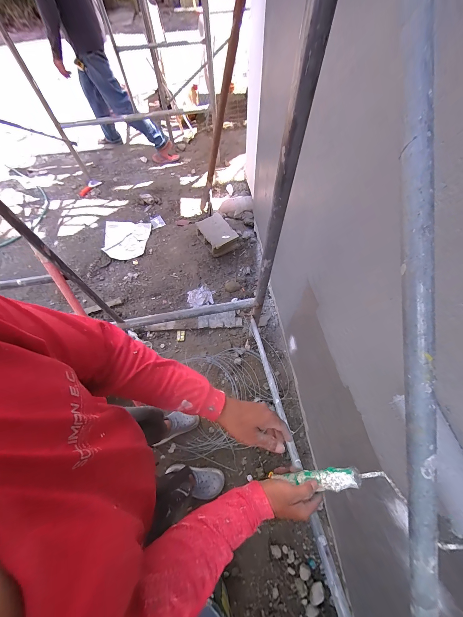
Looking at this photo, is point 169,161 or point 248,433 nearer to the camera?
point 248,433

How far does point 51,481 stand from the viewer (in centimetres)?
19.6

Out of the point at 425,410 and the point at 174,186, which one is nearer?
the point at 425,410

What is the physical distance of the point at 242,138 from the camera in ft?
6.921

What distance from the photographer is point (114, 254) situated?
5.910 feet

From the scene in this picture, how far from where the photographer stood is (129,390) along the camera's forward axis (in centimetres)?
38.1

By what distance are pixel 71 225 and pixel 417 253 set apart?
225.9 cm

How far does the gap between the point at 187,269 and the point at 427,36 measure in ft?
5.235

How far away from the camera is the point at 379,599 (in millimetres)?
868

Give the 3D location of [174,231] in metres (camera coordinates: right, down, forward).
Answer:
(-0.444, -0.603, 1.868)

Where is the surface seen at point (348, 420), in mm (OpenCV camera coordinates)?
(566, 540, 1154)

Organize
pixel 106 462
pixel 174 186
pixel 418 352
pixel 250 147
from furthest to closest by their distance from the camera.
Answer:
1. pixel 174 186
2. pixel 250 147
3. pixel 106 462
4. pixel 418 352

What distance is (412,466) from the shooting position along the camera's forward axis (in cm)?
21.8

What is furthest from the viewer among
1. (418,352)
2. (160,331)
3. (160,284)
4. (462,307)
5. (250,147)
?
(250,147)

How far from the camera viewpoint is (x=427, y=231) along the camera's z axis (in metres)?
0.182

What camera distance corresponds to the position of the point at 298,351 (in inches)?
53.79

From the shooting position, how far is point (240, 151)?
2.081 metres

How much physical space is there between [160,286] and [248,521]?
1449 millimetres

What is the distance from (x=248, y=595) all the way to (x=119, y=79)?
3185mm

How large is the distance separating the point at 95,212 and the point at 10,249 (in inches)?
25.82

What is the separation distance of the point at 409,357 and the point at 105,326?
1.255 feet

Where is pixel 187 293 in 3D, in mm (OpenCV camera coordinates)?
(-297, -99, 1631)

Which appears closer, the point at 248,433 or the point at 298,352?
the point at 248,433
